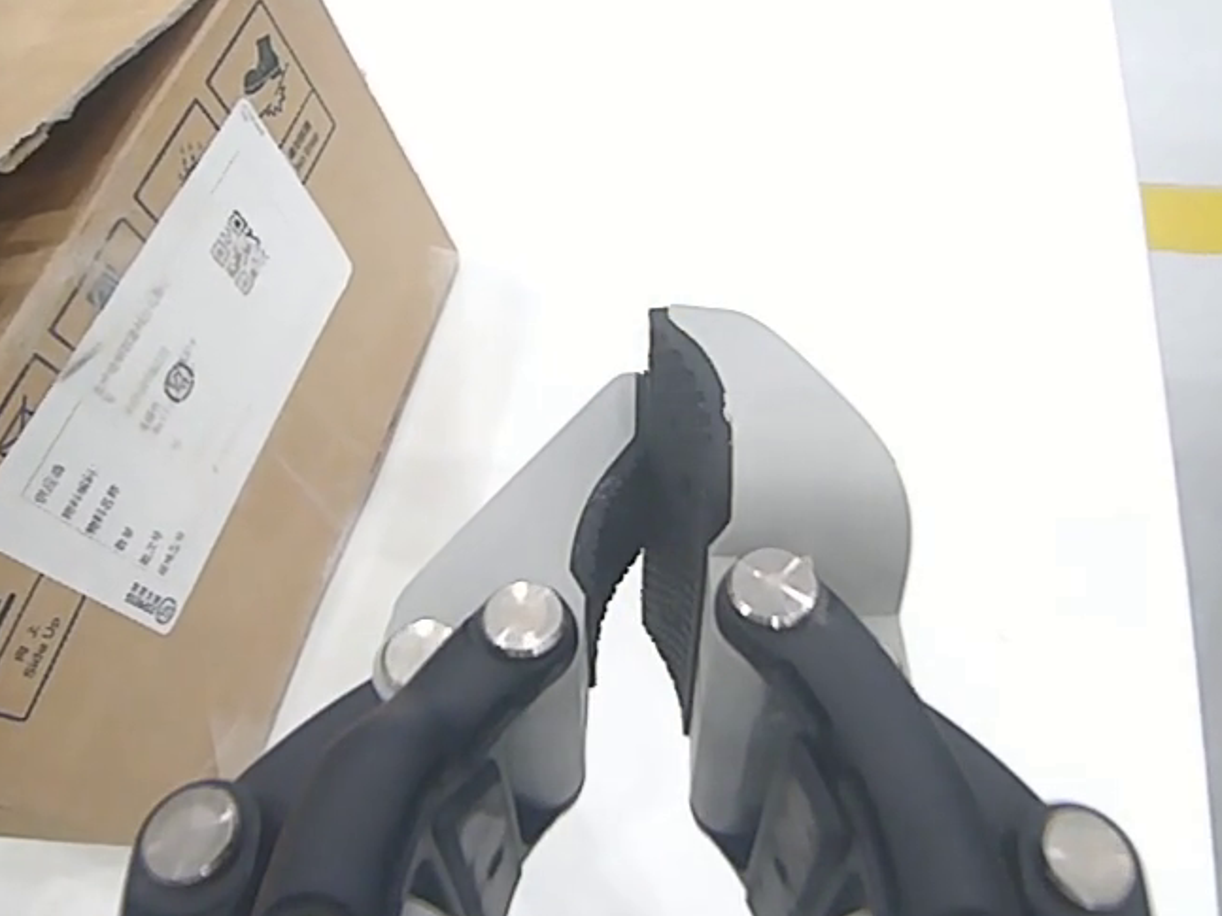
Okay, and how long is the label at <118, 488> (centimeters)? About 12.9 centimetres
